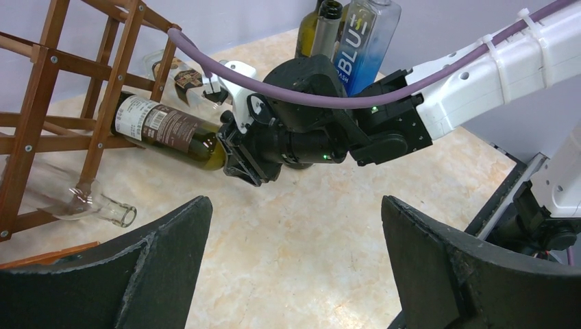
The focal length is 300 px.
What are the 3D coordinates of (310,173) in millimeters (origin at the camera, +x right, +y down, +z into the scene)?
(28, 17, 565)

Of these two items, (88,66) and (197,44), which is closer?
(88,66)

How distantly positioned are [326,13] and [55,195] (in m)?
0.41

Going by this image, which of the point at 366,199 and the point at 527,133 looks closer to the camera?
the point at 366,199

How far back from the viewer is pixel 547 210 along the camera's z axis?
1.318ft

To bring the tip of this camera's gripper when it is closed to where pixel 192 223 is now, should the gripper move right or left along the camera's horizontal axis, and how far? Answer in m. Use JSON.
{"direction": "left", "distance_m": 0.042}

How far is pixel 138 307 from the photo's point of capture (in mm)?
80

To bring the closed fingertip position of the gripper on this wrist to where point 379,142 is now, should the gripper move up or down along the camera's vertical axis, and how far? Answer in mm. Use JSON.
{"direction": "up", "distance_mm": 40}

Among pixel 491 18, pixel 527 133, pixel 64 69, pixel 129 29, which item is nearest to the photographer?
pixel 64 69

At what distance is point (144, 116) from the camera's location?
432mm

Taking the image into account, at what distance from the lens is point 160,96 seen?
529 mm

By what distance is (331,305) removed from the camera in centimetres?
42.2

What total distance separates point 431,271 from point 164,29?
0.54 metres

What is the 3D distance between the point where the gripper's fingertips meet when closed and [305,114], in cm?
14.9

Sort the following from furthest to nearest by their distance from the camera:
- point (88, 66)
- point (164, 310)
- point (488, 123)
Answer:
point (488, 123)
point (88, 66)
point (164, 310)

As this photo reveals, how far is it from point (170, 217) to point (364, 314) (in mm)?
394

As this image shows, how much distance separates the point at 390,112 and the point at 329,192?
0.934 ft

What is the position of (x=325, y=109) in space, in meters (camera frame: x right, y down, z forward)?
(0.029, -0.053, 0.284)

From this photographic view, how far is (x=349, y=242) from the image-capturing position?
19.15 inches

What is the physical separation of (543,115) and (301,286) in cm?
66.0

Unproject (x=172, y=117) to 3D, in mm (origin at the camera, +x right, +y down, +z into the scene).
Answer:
(-178, -68, 428)

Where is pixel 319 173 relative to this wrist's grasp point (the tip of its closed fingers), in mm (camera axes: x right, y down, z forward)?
(47, -2, 419)

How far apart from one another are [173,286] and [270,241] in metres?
0.37

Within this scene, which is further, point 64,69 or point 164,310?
point 64,69

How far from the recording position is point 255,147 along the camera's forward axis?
1.207ft

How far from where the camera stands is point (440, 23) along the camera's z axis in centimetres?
72.9

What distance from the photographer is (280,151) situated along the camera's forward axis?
35.1 cm
